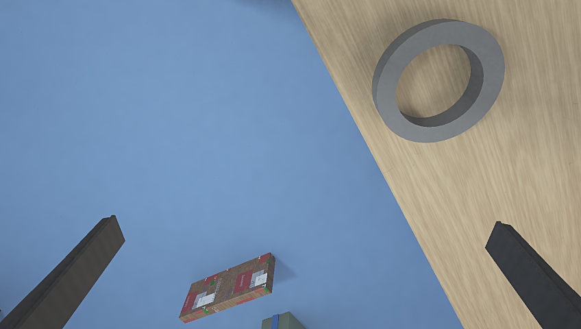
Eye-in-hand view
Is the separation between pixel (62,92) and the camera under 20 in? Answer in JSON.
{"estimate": false}

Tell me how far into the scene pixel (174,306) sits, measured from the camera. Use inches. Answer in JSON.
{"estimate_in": 76.3}

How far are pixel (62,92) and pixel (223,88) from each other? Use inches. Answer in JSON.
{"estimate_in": 26.3}

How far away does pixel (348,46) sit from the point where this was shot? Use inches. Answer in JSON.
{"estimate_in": 10.9}

